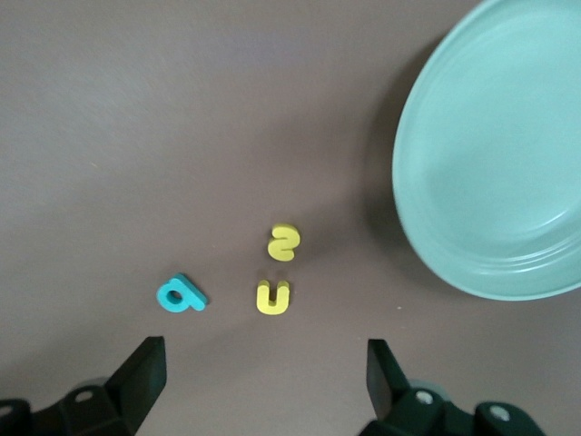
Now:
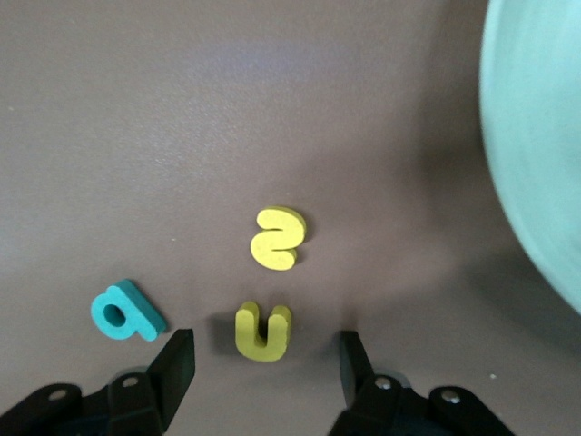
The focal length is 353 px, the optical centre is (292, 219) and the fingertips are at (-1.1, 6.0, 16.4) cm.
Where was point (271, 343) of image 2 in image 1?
[279, 303]
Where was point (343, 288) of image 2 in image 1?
[319, 267]
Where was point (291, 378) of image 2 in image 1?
[290, 322]
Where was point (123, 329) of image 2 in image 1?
[181, 305]
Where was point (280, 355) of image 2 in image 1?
[284, 309]
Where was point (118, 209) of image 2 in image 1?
[175, 228]
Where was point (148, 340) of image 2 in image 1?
[198, 310]
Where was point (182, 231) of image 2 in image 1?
[219, 240]
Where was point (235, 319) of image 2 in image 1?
[257, 291]
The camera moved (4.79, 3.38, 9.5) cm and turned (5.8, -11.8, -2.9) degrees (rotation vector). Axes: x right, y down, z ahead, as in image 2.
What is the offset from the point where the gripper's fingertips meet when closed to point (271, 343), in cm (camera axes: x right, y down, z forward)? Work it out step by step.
In image 1: (279, 303)
Lens distortion: small
Without the rotation = (279, 303) rotated by (-5.8, 11.8, 2.9) degrees = (348, 344)
Disparity in x = 348 - 271 = 77 px
Pixels from centre = 348 - 292 = 56 px
Depth = (focal length * move right - pixels from centre * move ahead) / disparity = (353 * 4.79 - 56 * 9.5) / 77 = (1690.87 - 532) / 77 = 1158.87 / 77 = 15.1 cm
Right of the camera = (x - centre x) * depth / focal length = (271 - 292) * 15.1 / 353 = -0.9 cm
Down from the camera = (y - centre y) * depth / focal length = (343 - 219) * 15.1 / 353 = 5.3 cm
Offset = (right, down, depth) - fingertips = (-0.9, 5.3, 15.1) - (-1.1, 6.0, 16.4) = (0.2, -0.7, -1.3) cm
Between the fingers? yes
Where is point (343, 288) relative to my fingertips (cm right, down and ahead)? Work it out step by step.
In image 1: (319, 267)
Lens distortion: small
Without the rotation = (319, 267) rotated by (-5.8, 11.8, 2.9) degrees = (392, 310)
Disparity in x = 392 - 343 = 49 px
Pixels from centre = 392 - 292 = 100 px
Depth = (focal length * move right - pixels from centre * move ahead) / disparity = (353 * 4.79 - 100 * 9.5) / 49 = (1690.87 - 950) / 49 = 740.87 / 49 = 15.1 cm
Right of the camera = (x - centre x) * depth / focal length = (343 - 292) * 15.1 / 353 = 2.2 cm
Down from the camera = (y - centre y) * depth / focal length = (288 - 219) * 15.1 / 353 = 3.0 cm
Offset = (right, down, depth) - fingertips = (2.2, 3.0, 15.1) - (-1.1, 6.0, 16.4) = (3.3, -3.0, -1.3) cm
Between the fingers? no
